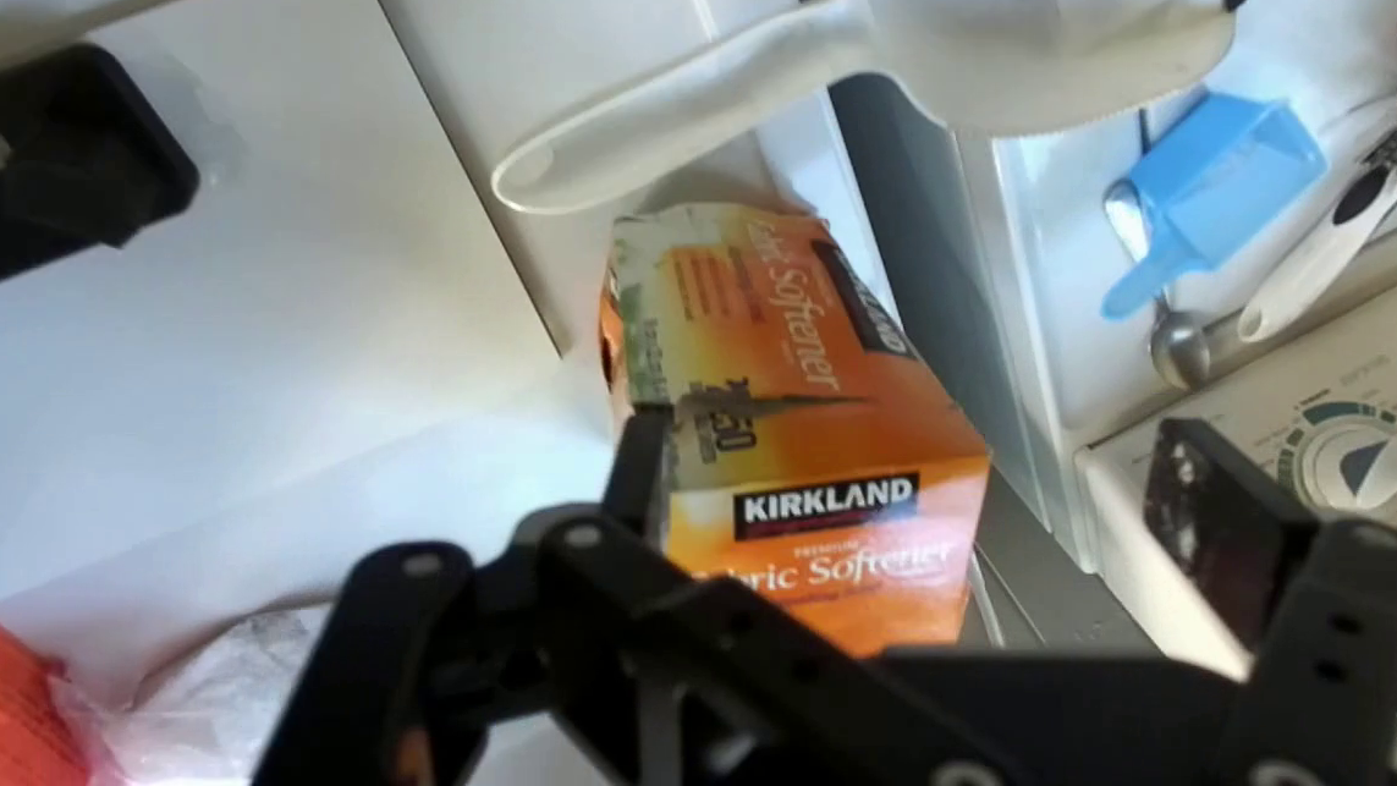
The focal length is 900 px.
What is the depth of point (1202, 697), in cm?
8.9
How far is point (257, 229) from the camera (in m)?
0.345
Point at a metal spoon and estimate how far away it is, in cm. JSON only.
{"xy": [1178, 344], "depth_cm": 53.2}
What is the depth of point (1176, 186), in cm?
43.4
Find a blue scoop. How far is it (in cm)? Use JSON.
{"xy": [1233, 164], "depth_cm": 46.4}
